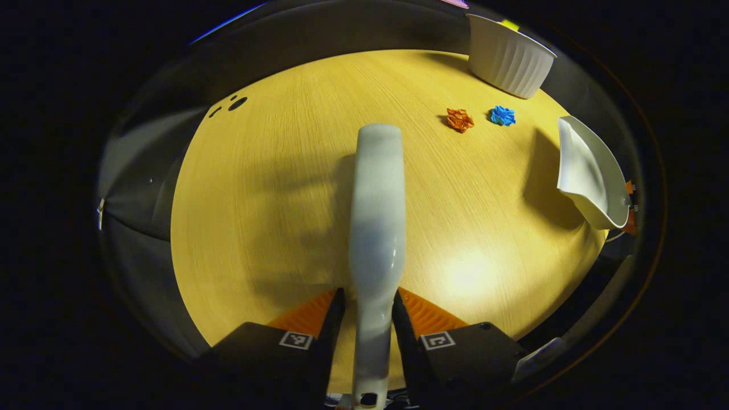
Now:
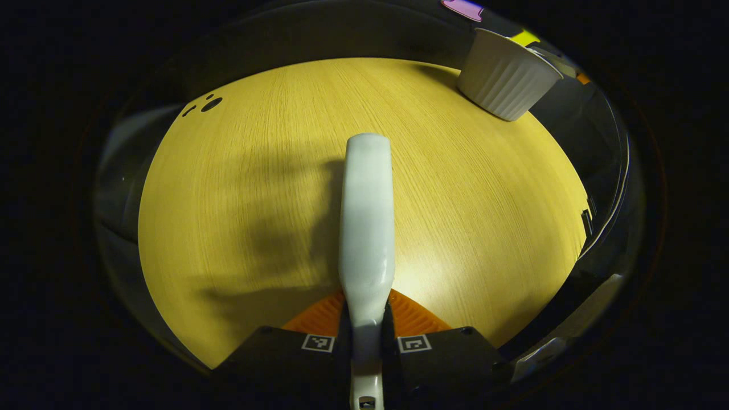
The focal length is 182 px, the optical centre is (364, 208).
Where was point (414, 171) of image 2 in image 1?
[444, 144]
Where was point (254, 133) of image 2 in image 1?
[285, 123]
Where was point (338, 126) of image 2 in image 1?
[365, 109]
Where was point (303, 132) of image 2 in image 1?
[333, 118]
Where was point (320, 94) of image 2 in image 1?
[343, 85]
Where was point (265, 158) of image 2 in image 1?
[299, 142]
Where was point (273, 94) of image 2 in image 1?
[296, 89]
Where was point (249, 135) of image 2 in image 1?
[279, 125]
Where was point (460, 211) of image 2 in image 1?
[492, 180]
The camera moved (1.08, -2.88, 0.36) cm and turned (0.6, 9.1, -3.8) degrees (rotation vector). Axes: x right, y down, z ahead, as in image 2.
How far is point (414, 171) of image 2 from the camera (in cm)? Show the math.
In image 1: (444, 144)
Lens distortion: too large to triangulate
Estimated depth ≈ 19.0 cm
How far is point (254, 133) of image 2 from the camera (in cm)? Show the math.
In image 1: (285, 123)
Lens distortion: too large to triangulate
Estimated depth ≈ 18.9 cm
